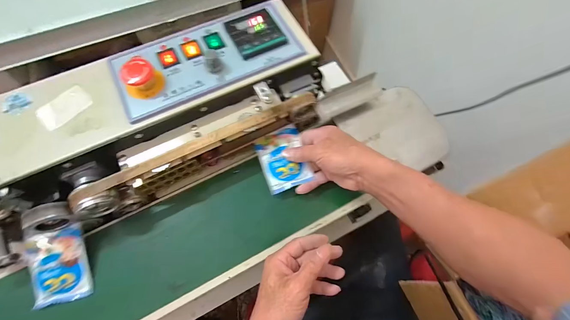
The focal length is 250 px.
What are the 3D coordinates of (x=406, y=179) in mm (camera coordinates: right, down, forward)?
(140, 22, 284)

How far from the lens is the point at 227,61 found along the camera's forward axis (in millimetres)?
342

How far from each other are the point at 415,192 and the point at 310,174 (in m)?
0.146

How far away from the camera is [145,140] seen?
1.095ft

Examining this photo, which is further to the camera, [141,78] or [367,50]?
[367,50]

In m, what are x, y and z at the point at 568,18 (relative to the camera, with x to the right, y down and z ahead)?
(0.714, -0.357, 0.624)

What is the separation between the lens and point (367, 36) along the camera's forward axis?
1.217 metres

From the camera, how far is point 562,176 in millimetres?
305

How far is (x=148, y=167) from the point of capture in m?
0.319

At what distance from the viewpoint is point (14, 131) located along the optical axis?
1.073 feet

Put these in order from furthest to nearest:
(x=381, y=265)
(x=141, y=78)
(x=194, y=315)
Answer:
(x=381, y=265), (x=194, y=315), (x=141, y=78)

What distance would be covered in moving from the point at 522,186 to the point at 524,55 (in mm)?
697

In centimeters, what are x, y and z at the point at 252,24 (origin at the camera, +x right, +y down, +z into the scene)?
(-4.8, -19.9, 36.4)

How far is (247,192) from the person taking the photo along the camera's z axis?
0.423 m

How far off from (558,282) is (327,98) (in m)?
0.341

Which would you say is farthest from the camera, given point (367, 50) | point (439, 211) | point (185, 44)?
point (367, 50)

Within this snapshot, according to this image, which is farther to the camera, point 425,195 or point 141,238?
point 141,238

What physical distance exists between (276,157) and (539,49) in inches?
33.86

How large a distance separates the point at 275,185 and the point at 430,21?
1061 millimetres

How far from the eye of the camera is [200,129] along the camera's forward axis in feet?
1.131

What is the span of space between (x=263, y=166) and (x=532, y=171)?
34.3 centimetres

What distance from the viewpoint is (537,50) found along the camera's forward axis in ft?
2.317

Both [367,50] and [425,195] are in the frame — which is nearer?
[425,195]
